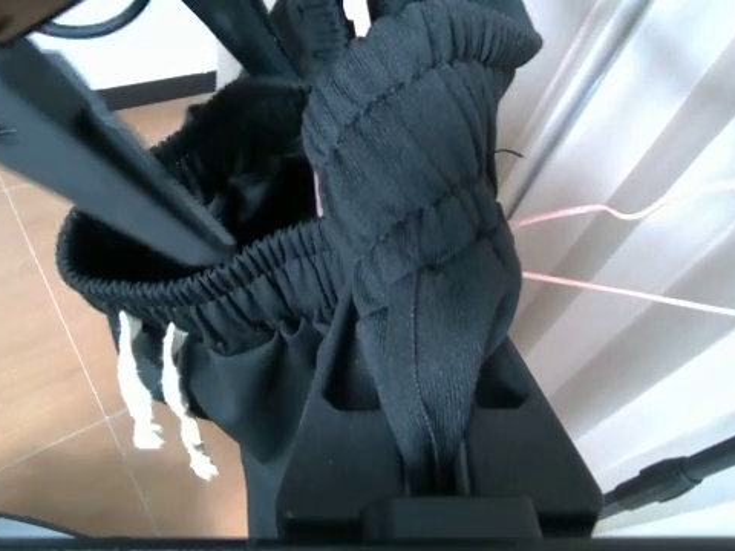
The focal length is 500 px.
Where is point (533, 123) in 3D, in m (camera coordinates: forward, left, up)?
(0.879, -0.299, 0.274)

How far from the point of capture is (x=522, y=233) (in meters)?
0.99

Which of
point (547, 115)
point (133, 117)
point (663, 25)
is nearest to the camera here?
point (663, 25)

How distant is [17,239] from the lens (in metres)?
1.28

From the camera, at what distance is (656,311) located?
85.6 centimetres

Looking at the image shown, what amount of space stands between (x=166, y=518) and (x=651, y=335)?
1.04 m

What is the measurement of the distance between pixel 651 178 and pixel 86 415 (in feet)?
4.02

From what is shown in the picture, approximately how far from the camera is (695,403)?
2.777 ft

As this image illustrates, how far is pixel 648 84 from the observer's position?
704mm

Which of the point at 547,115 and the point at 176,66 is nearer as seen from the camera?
the point at 547,115

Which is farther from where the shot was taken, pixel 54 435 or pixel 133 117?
pixel 133 117

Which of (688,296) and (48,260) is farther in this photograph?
(48,260)

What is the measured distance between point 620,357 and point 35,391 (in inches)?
49.09

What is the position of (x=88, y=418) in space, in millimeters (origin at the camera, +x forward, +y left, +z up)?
(1099, 628, -322)

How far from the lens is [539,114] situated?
2.825ft

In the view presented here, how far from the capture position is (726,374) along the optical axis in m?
0.78

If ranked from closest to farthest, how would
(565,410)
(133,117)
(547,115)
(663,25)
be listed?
(663,25)
(547,115)
(565,410)
(133,117)

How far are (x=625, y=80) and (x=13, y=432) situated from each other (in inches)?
52.12

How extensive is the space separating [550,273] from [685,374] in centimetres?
29.8

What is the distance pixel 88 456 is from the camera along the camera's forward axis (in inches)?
41.98

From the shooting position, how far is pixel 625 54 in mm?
714

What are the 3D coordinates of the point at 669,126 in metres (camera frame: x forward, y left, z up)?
(0.705, -0.440, 0.217)

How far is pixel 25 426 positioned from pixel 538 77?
1.23 meters
